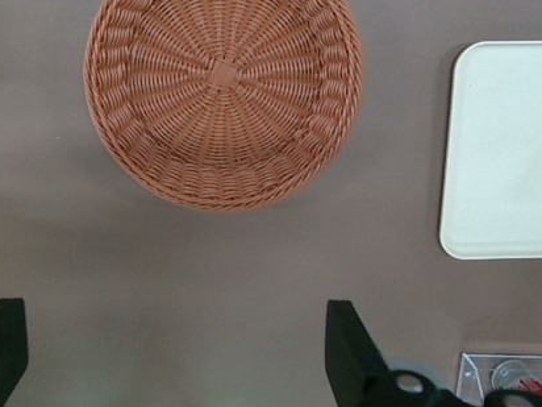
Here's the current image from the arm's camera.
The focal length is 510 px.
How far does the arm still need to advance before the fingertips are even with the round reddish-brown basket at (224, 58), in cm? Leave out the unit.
43

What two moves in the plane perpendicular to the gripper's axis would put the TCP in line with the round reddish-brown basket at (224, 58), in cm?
right by 2, up by 8

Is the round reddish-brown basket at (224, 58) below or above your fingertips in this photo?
above

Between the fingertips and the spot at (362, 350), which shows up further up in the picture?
the fingertips

